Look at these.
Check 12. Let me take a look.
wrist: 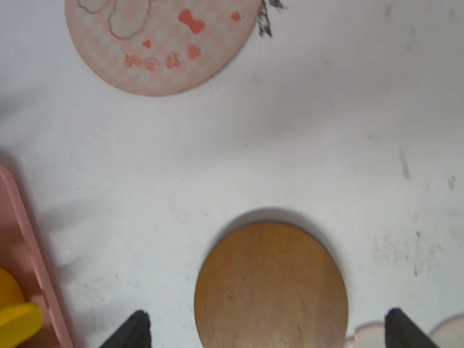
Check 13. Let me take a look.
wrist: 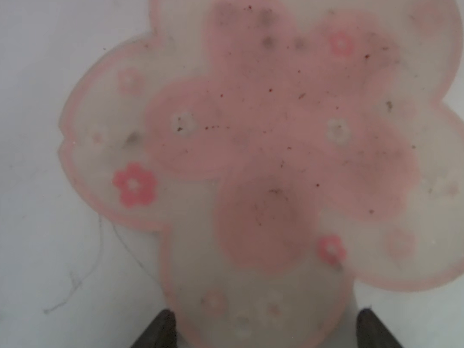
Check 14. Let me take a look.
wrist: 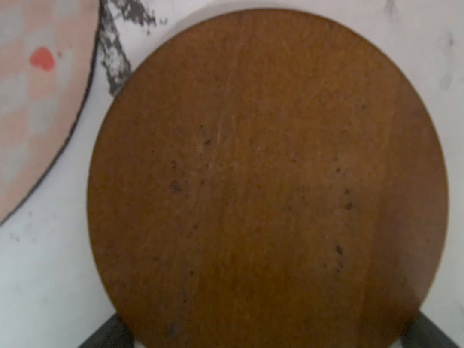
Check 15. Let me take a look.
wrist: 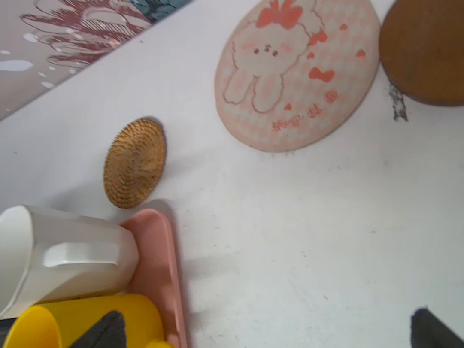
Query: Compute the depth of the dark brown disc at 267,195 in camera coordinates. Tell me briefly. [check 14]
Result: It's about 0.085m away.
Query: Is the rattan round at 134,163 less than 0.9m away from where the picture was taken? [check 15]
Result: Yes
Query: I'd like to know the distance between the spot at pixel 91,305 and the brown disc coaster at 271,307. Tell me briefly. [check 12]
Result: They're about 0.147m apart.
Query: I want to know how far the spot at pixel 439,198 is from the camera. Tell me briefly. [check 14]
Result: The depth is 0.079m.
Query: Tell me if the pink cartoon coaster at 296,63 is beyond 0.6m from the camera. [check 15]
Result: No
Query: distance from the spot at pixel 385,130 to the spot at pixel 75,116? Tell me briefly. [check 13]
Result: Roughly 0.112m.
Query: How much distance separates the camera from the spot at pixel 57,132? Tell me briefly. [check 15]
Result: Somewhere near 0.517m.
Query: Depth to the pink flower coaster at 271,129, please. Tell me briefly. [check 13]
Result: It's 0.102m away.
